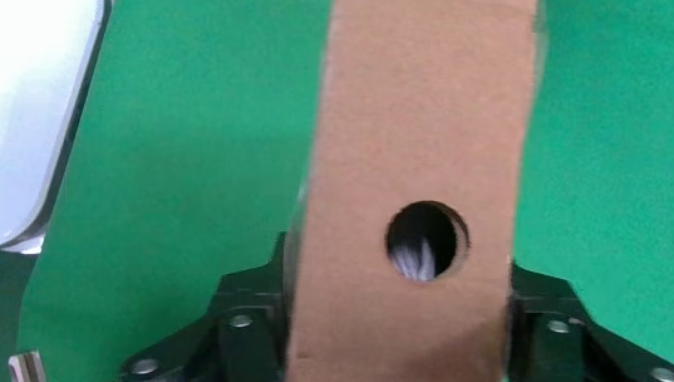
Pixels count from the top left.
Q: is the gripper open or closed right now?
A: open, around the cardboard
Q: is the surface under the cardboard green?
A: Yes, the surface beneath it is green.
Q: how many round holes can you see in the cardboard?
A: one
Q: Is the camera more than 100 mm away from point (x=468, y=150)?
A: yes
Q: I need to know if point (x=492, y=250) is closer than 200 mm to the camera.
A: yes
Q: i need the depth for the box near (x=419, y=97)
No need to be exact.
A: 133 mm
Q: camera to point (x=285, y=94) distance pls
No need to be exact.
A: 416 mm
